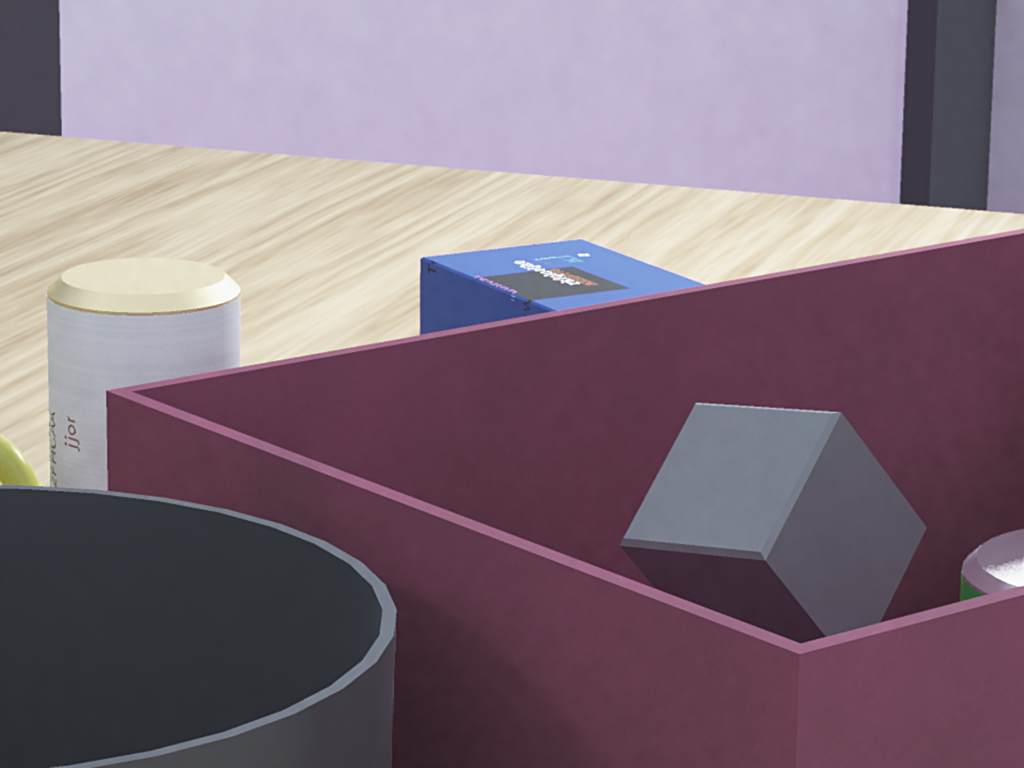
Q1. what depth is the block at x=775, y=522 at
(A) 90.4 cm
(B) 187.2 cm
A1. (A) 90.4 cm

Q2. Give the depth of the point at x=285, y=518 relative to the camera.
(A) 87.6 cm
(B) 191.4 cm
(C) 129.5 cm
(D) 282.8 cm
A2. (A) 87.6 cm

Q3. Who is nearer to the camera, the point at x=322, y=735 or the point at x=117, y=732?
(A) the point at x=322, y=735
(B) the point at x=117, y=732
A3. (A) the point at x=322, y=735

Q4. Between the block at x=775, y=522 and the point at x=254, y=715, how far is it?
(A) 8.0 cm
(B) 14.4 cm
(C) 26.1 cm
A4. (B) 14.4 cm

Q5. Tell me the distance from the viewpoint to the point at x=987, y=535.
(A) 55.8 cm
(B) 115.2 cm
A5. (B) 115.2 cm

